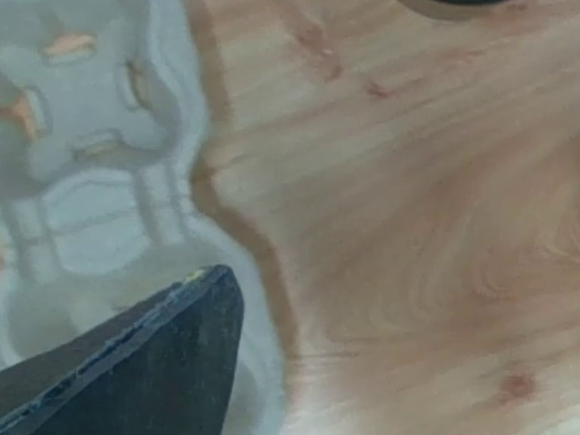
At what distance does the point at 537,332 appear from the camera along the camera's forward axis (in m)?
0.414

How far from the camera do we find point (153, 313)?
0.127 meters

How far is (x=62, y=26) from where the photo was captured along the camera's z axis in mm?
421

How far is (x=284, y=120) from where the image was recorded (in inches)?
16.77

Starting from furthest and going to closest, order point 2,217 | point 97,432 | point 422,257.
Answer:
point 422,257, point 2,217, point 97,432

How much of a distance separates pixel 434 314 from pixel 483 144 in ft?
0.253

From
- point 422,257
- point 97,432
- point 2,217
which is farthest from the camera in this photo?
point 422,257

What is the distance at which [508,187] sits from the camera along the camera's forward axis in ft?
1.372

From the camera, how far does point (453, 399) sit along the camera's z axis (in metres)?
0.416

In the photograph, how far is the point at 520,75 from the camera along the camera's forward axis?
42.0 centimetres

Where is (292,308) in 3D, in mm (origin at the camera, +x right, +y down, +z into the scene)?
(3, 38, 422)

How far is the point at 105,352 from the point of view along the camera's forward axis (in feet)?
0.368

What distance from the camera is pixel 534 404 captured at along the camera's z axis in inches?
16.26

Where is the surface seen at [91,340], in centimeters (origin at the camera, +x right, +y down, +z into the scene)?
(-2.2, 1.4, 11.9)

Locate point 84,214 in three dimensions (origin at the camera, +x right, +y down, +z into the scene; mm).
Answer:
(-73, -2, 384)

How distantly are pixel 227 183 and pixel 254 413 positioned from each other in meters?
0.101

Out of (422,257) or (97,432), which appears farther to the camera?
(422,257)

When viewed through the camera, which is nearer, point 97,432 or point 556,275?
point 97,432

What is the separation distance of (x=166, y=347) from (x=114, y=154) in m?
0.307

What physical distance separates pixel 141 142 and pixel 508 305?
0.170m

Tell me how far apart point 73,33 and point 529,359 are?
235 mm

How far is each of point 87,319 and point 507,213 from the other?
0.176 meters
